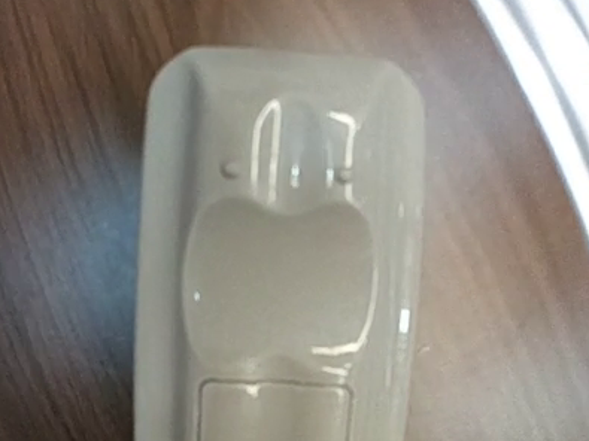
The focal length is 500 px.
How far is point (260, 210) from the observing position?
0.245ft

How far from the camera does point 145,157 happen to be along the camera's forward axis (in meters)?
0.080

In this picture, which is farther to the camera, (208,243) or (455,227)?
(455,227)

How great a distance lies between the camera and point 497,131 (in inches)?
6.14

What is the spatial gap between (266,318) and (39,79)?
0.366 ft

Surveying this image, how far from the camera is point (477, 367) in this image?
0.146m

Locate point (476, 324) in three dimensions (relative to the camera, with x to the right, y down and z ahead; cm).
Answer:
(5.7, 3.2, 14.7)

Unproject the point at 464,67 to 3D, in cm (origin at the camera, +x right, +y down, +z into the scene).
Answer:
(5.7, -5.1, 15.7)

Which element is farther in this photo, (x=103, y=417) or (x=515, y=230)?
(x=515, y=230)

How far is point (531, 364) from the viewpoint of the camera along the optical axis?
0.489 feet

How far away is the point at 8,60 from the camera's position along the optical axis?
5.28 inches

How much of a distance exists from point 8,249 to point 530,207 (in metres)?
0.163

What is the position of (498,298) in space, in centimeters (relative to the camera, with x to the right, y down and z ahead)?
(6.5, 2.5, 14.9)

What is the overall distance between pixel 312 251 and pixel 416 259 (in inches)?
0.77

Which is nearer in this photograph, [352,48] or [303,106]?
[303,106]

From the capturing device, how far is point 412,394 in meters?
0.142

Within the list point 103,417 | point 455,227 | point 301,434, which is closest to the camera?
point 301,434

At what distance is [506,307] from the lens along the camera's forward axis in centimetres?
14.9

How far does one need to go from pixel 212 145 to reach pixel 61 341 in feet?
0.286

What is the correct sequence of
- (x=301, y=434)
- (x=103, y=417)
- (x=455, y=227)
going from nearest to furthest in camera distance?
(x=301, y=434) → (x=103, y=417) → (x=455, y=227)

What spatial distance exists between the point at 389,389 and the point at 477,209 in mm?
91

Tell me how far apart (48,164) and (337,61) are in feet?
0.311

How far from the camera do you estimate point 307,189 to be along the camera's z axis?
76 millimetres
